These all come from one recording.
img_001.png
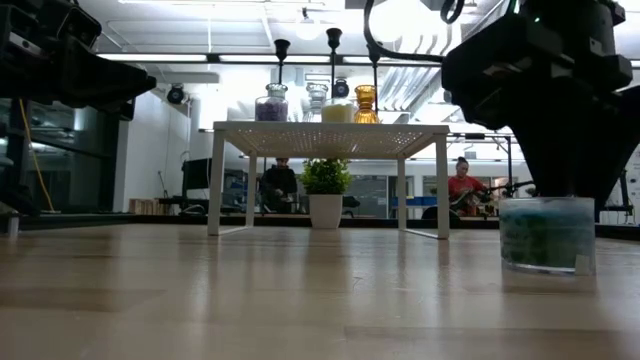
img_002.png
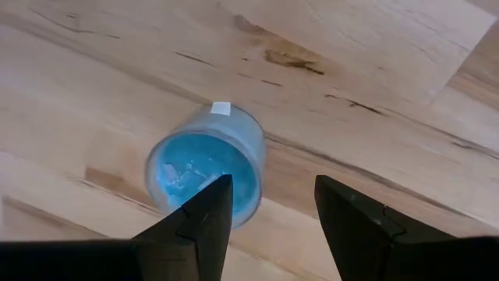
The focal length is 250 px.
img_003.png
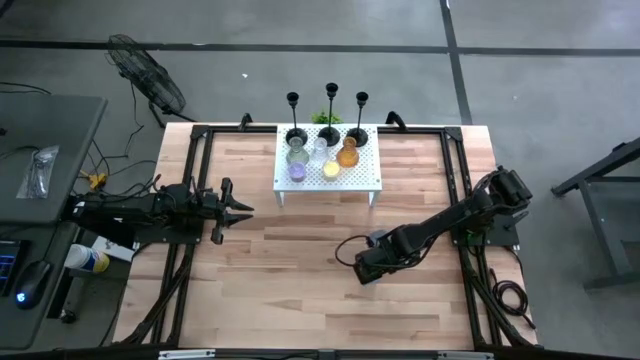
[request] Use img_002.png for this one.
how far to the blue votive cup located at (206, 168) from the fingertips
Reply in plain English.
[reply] The blue votive cup located at (206, 168) is 1.3 inches away.
